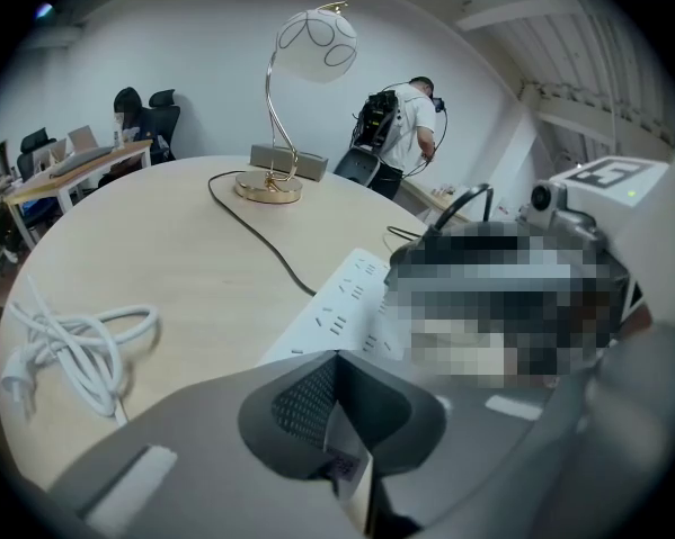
Between the point at <402, 221> and the point at <343, 368>, which is at greater depth?
Farther: the point at <402, 221>

How much further from the lens than the point at <311, 132> is the point at <474, 155>?
That's about 35.5 centimetres.

distance camera the point at <339, 298>
Roughly 14.3 centimetres from the viewpoint.

i need the depth for the point at <357, 234>
Roughly 31.2 centimetres from the viewpoint.

Depth to the point at <246, 288>, please.
Roughly 15.7 centimetres from the viewpoint.

Find the real distance, not the image one, between the point at <402, 221> and the point at <357, 234>.
Around 24.0 centimetres.

